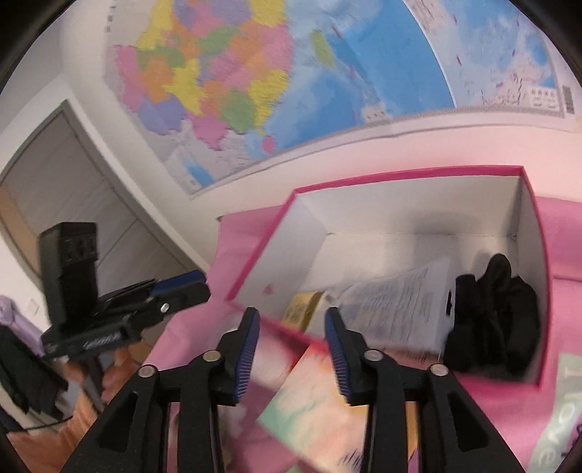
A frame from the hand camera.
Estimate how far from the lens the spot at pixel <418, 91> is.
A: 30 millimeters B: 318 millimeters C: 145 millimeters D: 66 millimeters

C: 145 millimeters

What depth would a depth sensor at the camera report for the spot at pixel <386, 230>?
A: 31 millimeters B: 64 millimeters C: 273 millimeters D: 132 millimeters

C: 273 millimeters

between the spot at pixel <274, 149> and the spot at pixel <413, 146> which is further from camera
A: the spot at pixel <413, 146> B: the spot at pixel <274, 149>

B: the spot at pixel <274, 149>

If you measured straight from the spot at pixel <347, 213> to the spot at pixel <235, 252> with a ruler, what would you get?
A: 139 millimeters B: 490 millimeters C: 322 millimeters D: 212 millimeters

C: 322 millimeters

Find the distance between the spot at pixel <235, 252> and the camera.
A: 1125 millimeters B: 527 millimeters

B: 527 millimeters

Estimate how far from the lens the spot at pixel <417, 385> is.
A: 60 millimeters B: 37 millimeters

A: 60 millimeters

